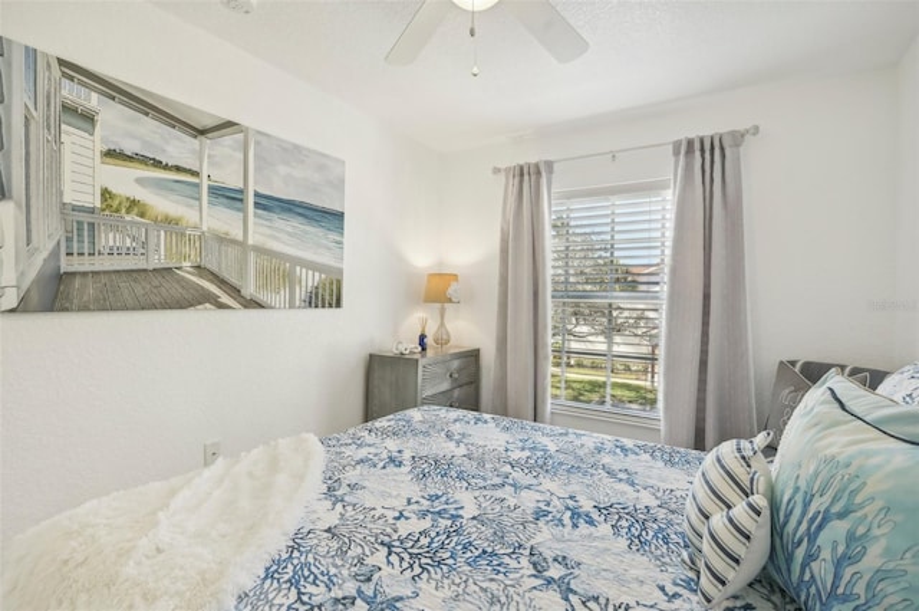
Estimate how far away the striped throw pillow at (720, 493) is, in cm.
93.8
